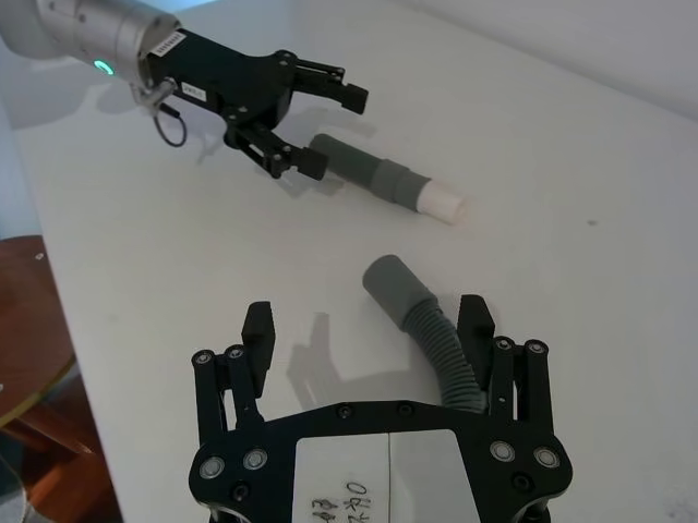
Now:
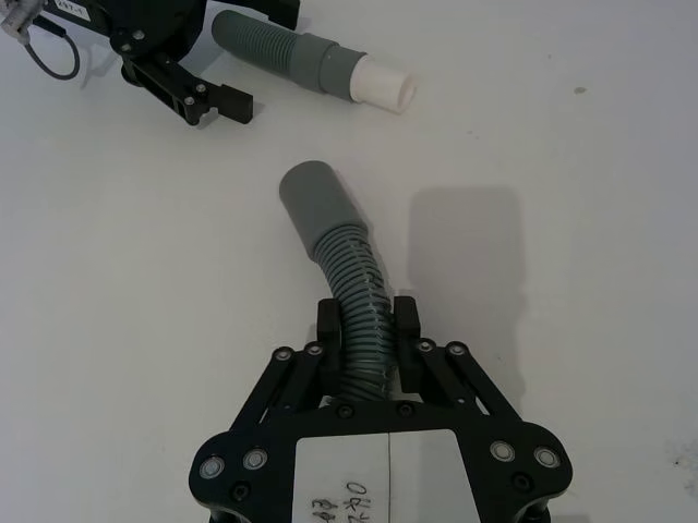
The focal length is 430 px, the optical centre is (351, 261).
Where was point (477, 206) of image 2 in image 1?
[512, 302]
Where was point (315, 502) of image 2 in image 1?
on the gripper
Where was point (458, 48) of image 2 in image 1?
[499, 182]
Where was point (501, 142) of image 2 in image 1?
[531, 255]
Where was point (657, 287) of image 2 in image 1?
[651, 377]
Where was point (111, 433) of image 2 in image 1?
hidden
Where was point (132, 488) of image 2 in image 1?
hidden
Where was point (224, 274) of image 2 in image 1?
[309, 333]
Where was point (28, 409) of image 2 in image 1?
[139, 426]
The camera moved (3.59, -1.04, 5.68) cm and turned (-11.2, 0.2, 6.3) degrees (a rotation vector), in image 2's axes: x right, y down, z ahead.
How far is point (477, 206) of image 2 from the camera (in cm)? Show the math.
In image 1: (512, 302)
Lens distortion: small
Without the rotation = (512, 302) rotated by (11.2, -0.2, -6.3) degrees = (510, 200)
Shift in x = 510 - 477 = 33 px
Pixels from centre = 510 - 351 = 159 px
Depth = (focal length * move right - pixels from centre * move ahead) / shift = (430 * 3.59 - 159 * 5.68) / 33 = (1543.7 - 903.12) / 33 = 640.58 / 33 = 19.4 cm
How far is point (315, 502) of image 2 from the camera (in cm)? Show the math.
In image 1: it moves with the camera, so can't triangulate
Depth ~ 8.9 cm
